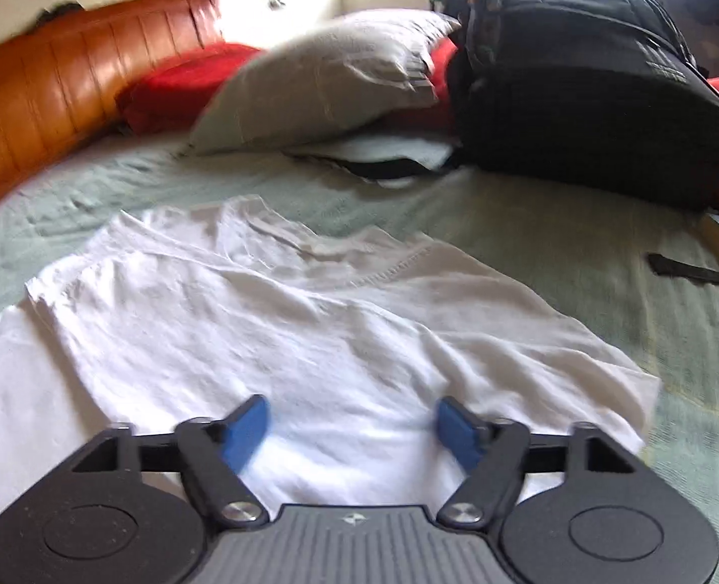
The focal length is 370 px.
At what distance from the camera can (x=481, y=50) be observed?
29.0 cm

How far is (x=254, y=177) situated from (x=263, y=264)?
218 mm

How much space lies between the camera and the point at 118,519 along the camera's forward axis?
0.044 meters

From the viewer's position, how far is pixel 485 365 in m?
0.163

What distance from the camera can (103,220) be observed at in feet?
1.309

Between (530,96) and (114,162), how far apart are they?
81.0cm

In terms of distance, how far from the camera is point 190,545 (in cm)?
4.2

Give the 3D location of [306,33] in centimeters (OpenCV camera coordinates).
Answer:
(-9.8, -49.6, 58.9)

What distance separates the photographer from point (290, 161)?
467mm

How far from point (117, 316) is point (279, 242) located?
0.447 feet

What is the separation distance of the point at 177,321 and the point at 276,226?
0.425 ft

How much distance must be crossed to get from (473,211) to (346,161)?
0.542ft

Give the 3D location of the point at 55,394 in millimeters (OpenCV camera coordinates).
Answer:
(-189, 60, 169)

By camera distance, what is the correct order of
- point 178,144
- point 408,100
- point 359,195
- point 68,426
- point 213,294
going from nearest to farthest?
point 68,426 → point 213,294 → point 359,195 → point 408,100 → point 178,144

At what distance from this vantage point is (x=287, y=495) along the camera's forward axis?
0.118 metres

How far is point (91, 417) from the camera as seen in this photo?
15.7 cm

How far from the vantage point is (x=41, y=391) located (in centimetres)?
17.2

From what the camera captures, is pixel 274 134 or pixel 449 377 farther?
pixel 274 134

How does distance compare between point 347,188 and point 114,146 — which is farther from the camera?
point 114,146

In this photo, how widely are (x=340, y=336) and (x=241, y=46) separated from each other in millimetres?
1250

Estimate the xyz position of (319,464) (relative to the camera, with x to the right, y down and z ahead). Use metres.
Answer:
(-0.015, 0.064, 0.128)

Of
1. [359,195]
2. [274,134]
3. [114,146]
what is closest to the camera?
[359,195]

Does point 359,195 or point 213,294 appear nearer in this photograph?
point 213,294
